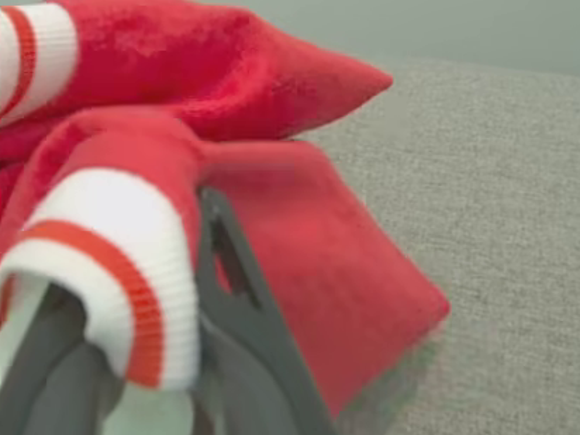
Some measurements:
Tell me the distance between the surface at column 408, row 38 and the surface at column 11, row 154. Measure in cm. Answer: 58.9cm
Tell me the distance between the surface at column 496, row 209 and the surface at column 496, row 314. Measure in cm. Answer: 5.4cm
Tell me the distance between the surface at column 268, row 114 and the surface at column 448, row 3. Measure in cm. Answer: 53.9cm
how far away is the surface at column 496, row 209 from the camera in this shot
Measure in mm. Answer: 278mm
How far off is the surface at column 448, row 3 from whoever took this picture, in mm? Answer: 648mm
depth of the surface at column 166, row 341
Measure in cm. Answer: 7.9cm
